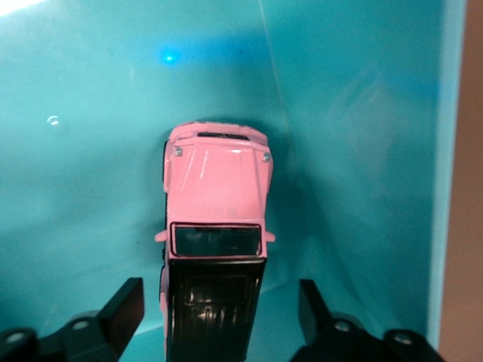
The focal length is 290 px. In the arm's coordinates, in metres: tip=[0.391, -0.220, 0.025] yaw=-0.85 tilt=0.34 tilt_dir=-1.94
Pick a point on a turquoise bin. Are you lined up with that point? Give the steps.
Turquoise bin: pixel (348, 82)
Spot straight below the gripper: (224, 288)
Error right in the picture ≈ 0.045 m
Error up in the picture ≈ 0.111 m
Picture right, in the arm's axes = (cos(yaw), sin(yaw)) = (cos(-0.85), sin(-0.85)) = (0.660, -0.751)
Picture up, in the arm's axes = (-sin(yaw), cos(yaw)) = (0.751, 0.660)
Move = error right × picture right + error up × picture up = 0.045 × (0.660, -0.751) + 0.111 × (0.751, 0.660) = (0.113, 0.039) m
Goal = tip + move = (0.391, -0.220) + (0.113, 0.039) = (0.504, -0.181) m
Distance to move = √(0.113² + 0.039²) = 0.120 m
Lined up (within 0.02 m)? 0.120 ≥ 0.02, so no
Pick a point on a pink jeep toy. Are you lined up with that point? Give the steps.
Pink jeep toy: pixel (219, 165)
Spot straight below the gripper: (224, 288)
Error right in the picture ≈ 0.000 m
Error up in the picture ≈ 0.076 m
Picture right, in the arm's axes = (cos(yaw), sin(yaw)) = (cos(-0.85), sin(-0.85)) = (0.660, -0.751)
Picture up, in the arm's axes = (-sin(yaw), cos(yaw)) = (0.751, 0.660)
Move = error right × picture right + error up × picture up = 0.000 × (0.660, -0.751) + 0.076 × (0.751, 0.660) = (0.057, 0.050) m
Goal = tip + move = (0.391, -0.220) + (0.057, 0.050) = (0.448, -0.170) m
Distance to move = √(0.057² + 0.050²) = 0.076 m
Lined up (within 0.02 m)? 0.076 ≥ 0.02, so no
